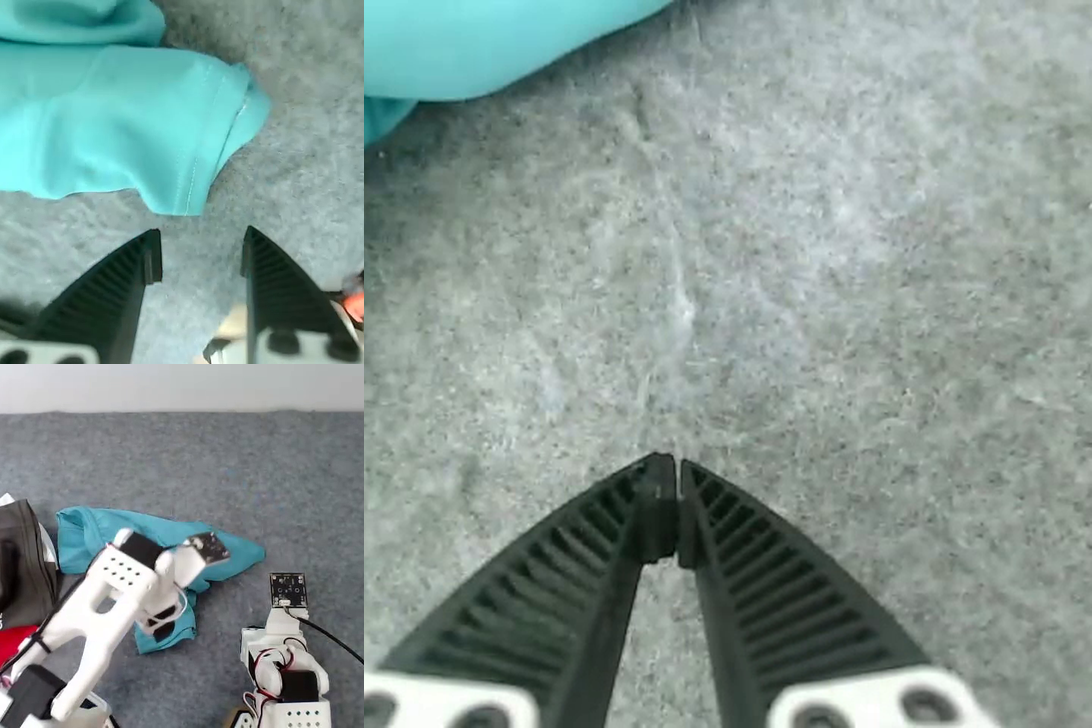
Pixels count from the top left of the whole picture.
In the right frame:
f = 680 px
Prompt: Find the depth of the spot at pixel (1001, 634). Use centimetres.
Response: 13.3 cm.

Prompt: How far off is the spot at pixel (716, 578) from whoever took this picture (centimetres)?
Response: 9.6 cm.

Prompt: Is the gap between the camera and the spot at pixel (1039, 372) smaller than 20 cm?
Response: Yes.

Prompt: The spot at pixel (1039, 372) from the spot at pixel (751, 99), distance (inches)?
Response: 3.2 in.

